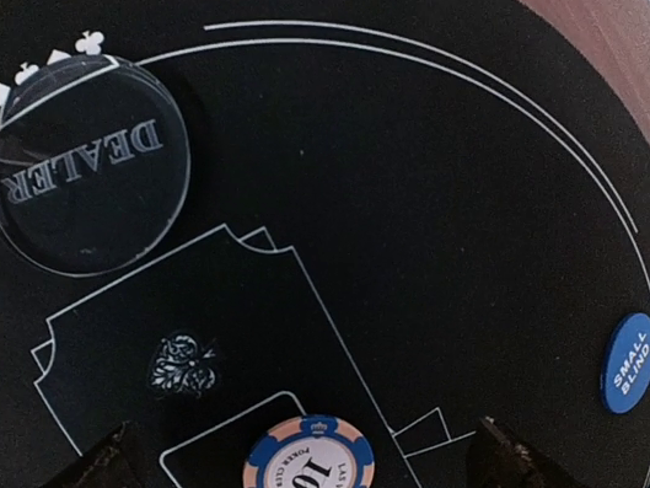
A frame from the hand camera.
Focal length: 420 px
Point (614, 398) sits 15.4 cm from the camera.
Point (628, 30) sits 17.5 cm from the camera.
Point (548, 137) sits 14.6 cm from the camera.
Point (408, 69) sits 12.8 cm from the camera.
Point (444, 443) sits 13.0 cm from the camera.
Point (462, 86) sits 13.4 cm from the camera.
